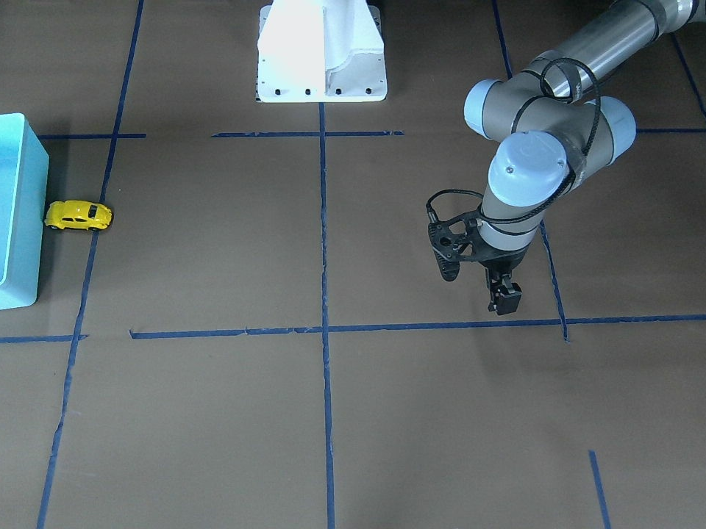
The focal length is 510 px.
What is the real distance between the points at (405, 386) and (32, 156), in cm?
73.7
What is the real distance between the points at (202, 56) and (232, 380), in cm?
69.0
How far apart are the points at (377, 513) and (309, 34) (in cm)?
83.3
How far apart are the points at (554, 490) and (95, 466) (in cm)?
67.1
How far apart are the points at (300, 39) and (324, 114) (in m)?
0.147
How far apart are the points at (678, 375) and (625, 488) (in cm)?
21.0
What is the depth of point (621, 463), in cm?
76.8
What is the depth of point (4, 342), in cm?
80.3
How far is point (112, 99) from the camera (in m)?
1.010
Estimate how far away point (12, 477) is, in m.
0.725
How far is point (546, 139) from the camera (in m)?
0.549
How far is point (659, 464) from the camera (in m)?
0.772
